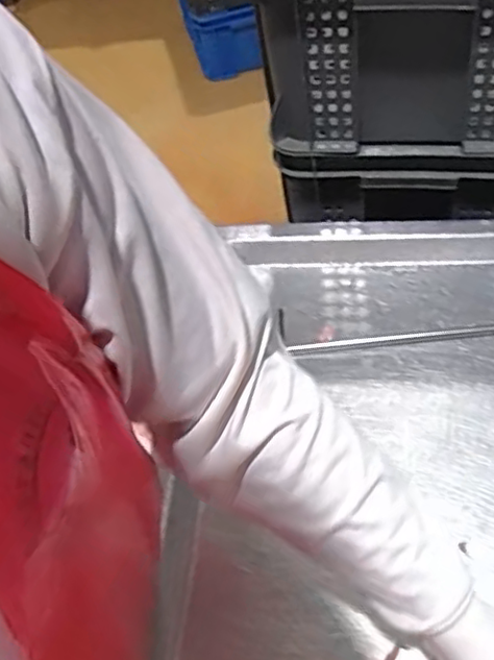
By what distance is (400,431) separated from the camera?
668 mm

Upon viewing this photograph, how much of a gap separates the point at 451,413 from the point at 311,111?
1.273 ft

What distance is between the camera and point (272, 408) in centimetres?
41.6

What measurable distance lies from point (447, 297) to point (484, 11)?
0.308 metres

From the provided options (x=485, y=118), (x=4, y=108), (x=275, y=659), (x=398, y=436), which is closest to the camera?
(x=4, y=108)

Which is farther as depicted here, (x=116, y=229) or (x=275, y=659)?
(x=275, y=659)

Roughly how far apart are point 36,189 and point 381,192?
0.669m

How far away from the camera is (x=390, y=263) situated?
780 millimetres

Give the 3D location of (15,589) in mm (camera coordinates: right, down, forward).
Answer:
(-73, 82, 238)

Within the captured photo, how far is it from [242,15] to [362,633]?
2.207 metres

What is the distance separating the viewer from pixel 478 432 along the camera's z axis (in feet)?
2.163

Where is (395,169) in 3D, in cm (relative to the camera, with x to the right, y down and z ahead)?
(19.1, -20.6, 82.9)

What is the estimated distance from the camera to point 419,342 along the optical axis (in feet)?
2.348

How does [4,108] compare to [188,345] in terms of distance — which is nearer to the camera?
[4,108]

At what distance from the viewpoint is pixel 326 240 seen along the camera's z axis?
31.49 inches

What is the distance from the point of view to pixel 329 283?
77.9 cm

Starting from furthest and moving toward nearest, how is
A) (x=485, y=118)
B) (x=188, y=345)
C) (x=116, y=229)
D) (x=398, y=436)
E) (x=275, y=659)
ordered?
(x=485, y=118)
(x=398, y=436)
(x=275, y=659)
(x=188, y=345)
(x=116, y=229)

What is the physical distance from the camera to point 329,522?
0.424 meters

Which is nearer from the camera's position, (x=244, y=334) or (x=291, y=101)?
(x=244, y=334)

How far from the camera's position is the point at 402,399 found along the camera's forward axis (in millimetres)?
687

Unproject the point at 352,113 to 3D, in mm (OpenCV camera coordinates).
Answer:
(128, -261, 778)

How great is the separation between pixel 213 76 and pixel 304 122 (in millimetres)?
1911

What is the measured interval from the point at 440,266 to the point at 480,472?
9.74 inches
